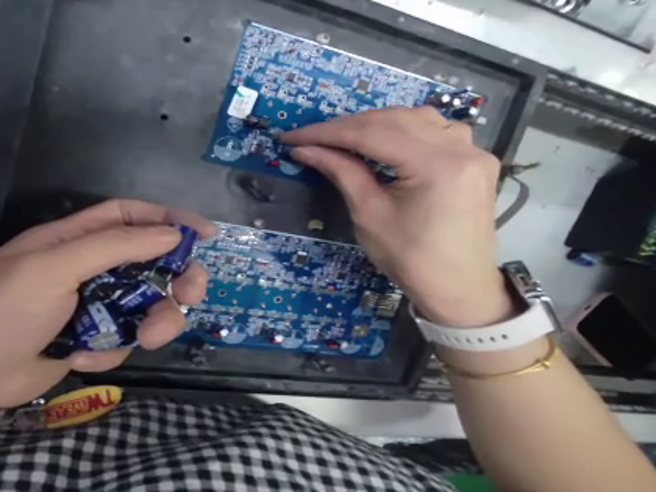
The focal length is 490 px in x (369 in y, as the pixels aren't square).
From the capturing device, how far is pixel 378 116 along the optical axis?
248 mm

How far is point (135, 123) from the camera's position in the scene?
0.758 ft

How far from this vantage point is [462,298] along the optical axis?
0.259 meters

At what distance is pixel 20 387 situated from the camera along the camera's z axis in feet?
0.514

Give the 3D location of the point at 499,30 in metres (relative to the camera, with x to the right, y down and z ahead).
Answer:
(0.094, -0.168, 0.336)

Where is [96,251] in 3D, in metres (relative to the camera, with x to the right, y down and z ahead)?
(-0.080, 0.002, 0.158)

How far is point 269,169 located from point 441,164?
0.299 feet

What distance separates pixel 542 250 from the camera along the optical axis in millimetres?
592

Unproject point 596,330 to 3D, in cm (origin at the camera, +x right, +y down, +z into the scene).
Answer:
(28.7, 12.9, 66.4)

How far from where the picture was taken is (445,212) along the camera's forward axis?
0.773ft

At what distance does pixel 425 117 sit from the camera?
0.852ft

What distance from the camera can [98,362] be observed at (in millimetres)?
168

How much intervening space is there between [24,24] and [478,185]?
200 millimetres

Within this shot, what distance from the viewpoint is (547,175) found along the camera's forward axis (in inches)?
22.39

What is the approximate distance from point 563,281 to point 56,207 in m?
0.547
